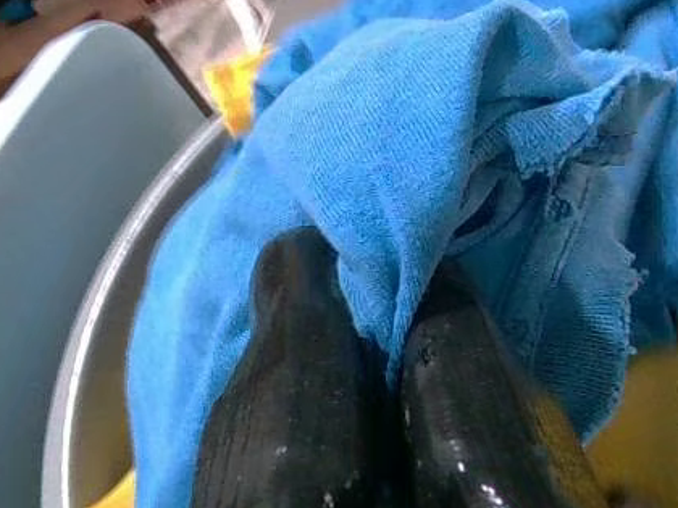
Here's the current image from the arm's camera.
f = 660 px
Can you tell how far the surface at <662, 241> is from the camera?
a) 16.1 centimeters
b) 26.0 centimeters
a
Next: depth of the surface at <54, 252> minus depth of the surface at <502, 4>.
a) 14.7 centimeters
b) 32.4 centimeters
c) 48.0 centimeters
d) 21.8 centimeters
d
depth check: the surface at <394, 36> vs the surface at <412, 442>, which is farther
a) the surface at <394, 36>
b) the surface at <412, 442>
a
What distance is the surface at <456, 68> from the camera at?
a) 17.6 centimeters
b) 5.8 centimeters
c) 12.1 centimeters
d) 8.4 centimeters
d
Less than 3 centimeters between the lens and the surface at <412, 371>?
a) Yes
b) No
b
